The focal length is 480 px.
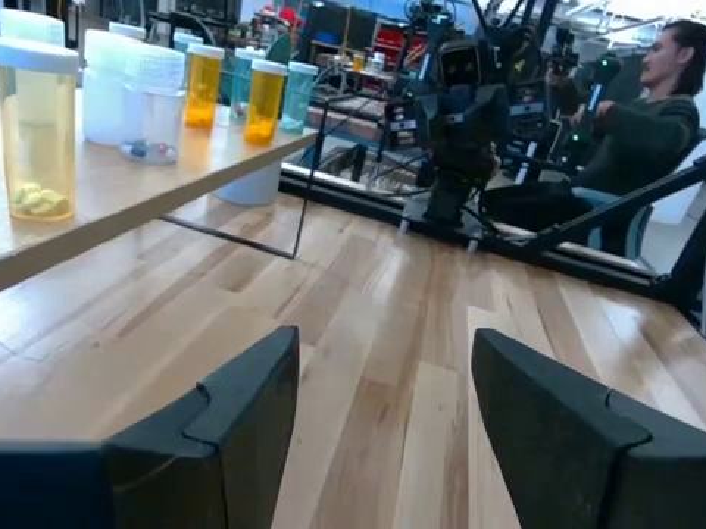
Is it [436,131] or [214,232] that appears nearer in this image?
[214,232]

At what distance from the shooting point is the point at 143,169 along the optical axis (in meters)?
0.26

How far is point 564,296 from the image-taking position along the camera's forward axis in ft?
2.08

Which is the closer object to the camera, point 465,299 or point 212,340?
point 212,340

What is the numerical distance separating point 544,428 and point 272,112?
0.35 m

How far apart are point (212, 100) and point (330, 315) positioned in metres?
0.21

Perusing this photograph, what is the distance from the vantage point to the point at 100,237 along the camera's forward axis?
0.643 feet

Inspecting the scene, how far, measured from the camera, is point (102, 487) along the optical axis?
0.04 m

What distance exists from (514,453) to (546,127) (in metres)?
0.53

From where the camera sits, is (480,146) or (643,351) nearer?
(643,351)

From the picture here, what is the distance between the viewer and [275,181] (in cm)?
69.9

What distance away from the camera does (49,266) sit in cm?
17.2

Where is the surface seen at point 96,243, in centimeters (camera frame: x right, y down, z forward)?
(-10.5, -0.9, 19.4)

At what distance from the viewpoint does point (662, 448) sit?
57mm

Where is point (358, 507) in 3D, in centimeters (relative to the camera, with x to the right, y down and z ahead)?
(0.3, 13.9, 27.0)

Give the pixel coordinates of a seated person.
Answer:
(643,118)

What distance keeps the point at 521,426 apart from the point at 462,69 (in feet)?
2.03

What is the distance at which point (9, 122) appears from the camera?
0.16 meters
